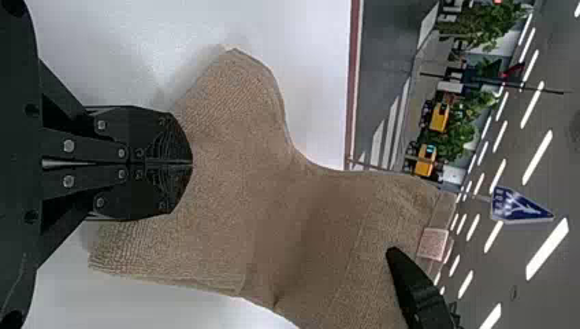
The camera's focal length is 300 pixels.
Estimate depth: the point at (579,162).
It's 420.1 cm away.
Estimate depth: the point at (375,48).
It's 354.4 cm away.
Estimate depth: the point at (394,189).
It's 29.6 cm away.
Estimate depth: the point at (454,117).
It's 1007.6 cm away.
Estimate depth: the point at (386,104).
It's 482.3 cm away.
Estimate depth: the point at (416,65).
It's 616.1 cm away.
